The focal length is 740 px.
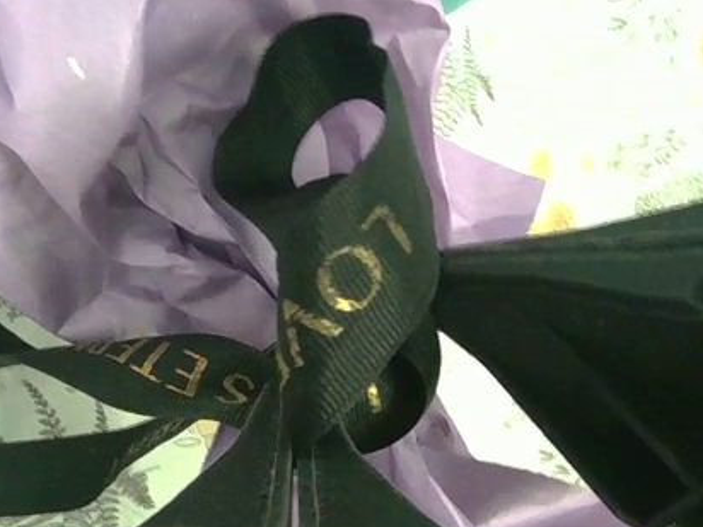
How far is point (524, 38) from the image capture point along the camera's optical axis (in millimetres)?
447

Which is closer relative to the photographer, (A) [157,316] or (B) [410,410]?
(B) [410,410]

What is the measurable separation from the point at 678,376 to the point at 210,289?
0.104 m

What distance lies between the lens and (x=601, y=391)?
0.519ft

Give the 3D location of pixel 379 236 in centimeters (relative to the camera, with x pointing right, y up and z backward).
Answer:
(0.4, 0.4, -12.2)

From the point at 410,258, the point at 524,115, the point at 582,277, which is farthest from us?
the point at 524,115

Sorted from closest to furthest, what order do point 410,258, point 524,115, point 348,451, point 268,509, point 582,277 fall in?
point 268,509 → point 348,451 → point 410,258 → point 582,277 → point 524,115

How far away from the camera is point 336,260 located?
0.376ft

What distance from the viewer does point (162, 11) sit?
140 millimetres

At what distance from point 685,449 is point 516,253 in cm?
5.3

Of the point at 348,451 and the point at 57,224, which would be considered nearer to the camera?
the point at 348,451

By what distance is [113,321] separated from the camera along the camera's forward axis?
178 mm

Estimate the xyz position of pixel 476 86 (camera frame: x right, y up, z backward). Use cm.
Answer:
(6.9, 9.8, -41.9)

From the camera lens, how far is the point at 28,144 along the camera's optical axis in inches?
5.44

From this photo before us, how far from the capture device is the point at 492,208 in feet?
0.859

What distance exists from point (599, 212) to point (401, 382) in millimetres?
371

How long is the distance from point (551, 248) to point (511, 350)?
0.025 meters

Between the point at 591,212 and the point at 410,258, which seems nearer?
the point at 410,258

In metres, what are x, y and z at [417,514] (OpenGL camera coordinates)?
(0.008, -0.029, -0.084)

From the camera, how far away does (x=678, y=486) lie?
151mm

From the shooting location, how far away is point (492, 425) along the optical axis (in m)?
0.401

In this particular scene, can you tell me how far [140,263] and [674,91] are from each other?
0.478 m
